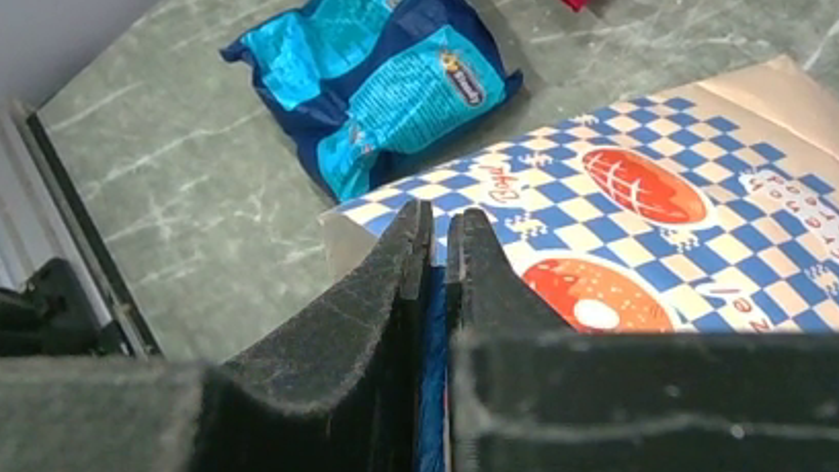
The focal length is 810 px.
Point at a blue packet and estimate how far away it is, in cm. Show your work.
Location: (384, 66)
Edge pixels: (284, 130), (462, 0)
Apparent size = √((462 - 284)² + (130 - 0)²) = 220 px
Real size ≈ 16.3 cm
Distance = focal length · real size / apparent size = 810 · 16.3 / 220 = 60.0 cm
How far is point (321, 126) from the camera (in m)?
0.591
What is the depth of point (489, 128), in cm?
59.3
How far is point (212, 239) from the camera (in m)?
0.631
